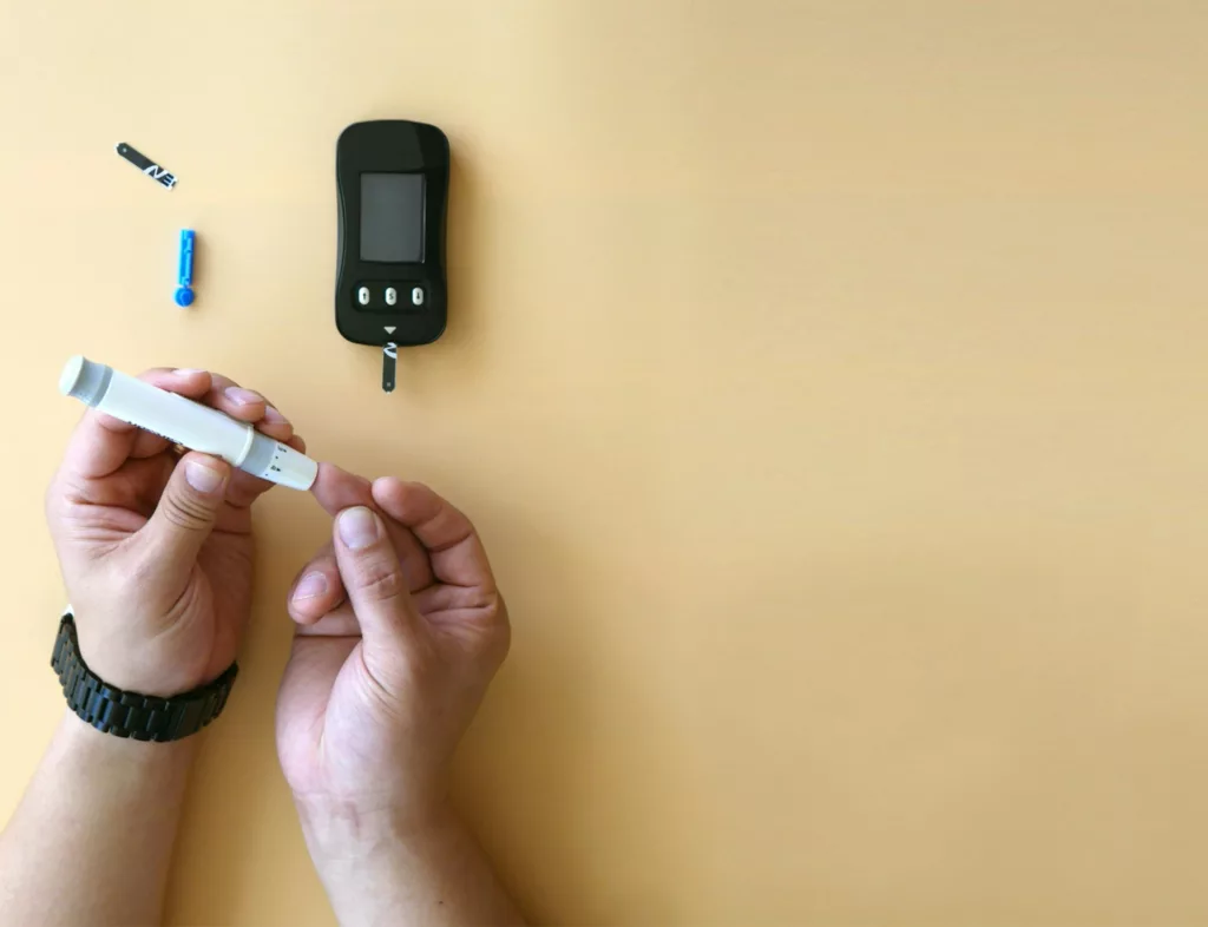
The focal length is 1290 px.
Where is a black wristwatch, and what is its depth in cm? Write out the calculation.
Position in the image: (133, 704)
Endpoints: (51, 665), (210, 721)
Size in pixels = sqrt((210 - 51)^2 + (721 - 665)^2) = 169 px
Physical size: about 6.5 cm
Depth = focal length * physical size / size in pixels = 1290 * 6.5 / 169 = 49.6 cm
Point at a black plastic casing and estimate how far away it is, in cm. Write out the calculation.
Position in the image: (380, 276)
Endpoints: (392, 119), (392, 340)
Size in pixels = 340 - 119 = 221 px
Physical size: about 9.0 cm
Depth = focal length * physical size / size in pixels = 1290 * 9.0 / 221 = 52.5 cm
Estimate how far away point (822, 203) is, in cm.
54.1
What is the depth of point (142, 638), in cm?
48.5
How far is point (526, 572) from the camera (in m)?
0.540
